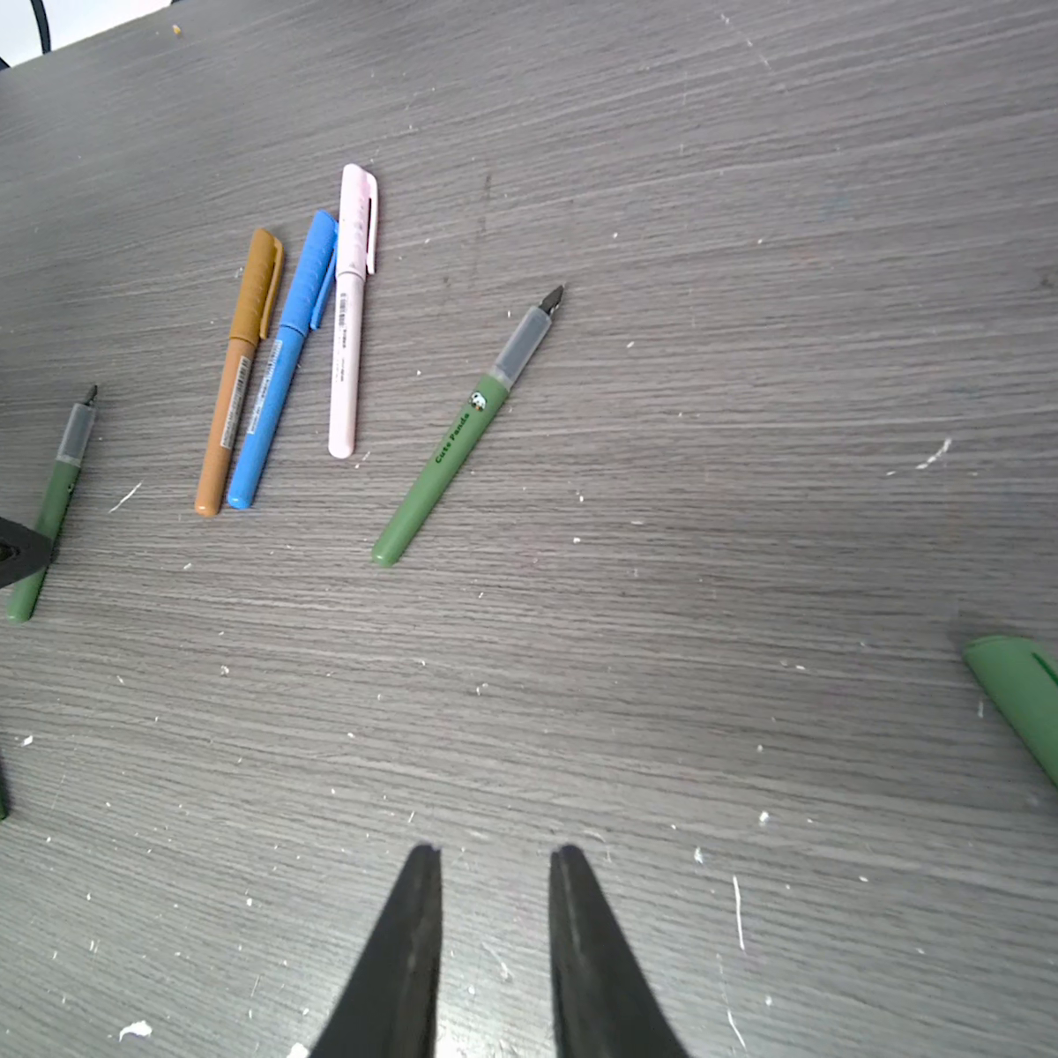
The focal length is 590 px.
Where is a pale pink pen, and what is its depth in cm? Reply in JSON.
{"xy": [356, 236], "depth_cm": 27.8}
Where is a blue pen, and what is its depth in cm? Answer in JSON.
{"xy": [303, 310], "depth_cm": 28.1}
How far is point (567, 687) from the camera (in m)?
0.199
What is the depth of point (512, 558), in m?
0.218
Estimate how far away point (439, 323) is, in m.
0.260
